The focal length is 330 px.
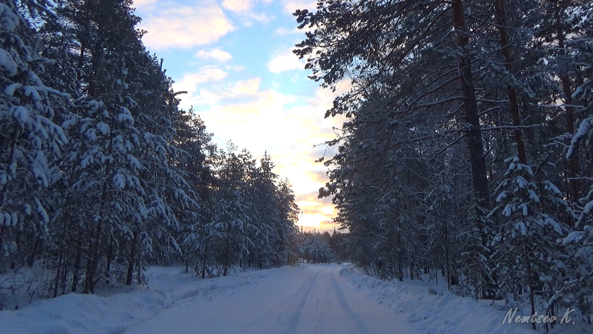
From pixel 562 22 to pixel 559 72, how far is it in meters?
1.80

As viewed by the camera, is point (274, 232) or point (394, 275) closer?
point (394, 275)

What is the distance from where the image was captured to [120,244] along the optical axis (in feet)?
44.7

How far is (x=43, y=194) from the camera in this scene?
11.0m

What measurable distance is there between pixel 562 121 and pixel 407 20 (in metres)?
12.6

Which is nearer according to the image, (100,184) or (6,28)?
(6,28)

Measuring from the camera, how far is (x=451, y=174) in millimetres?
16641

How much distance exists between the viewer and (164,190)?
15.9 metres

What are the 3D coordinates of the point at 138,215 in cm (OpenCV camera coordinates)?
(-587, 178, 1213)

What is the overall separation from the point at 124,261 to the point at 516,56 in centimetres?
1720

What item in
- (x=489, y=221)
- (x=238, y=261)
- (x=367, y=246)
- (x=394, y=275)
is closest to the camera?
(x=489, y=221)

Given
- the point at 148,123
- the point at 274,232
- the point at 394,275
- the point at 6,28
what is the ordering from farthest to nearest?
the point at 274,232 → the point at 394,275 → the point at 148,123 → the point at 6,28

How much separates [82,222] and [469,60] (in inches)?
520

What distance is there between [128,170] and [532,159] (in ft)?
46.8

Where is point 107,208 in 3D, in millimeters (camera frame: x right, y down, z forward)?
(-6504, 1421, 11234)

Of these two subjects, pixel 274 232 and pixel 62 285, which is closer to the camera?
pixel 62 285

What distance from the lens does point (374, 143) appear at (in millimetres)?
11203

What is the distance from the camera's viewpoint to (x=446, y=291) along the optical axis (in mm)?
14250

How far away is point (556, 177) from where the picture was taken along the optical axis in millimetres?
16359

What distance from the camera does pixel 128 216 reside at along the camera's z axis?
13.0 m

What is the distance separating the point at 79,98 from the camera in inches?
467

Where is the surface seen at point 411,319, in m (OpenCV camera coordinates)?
(3.42, 4.51, 9.67)

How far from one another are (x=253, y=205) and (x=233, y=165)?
26.6 feet
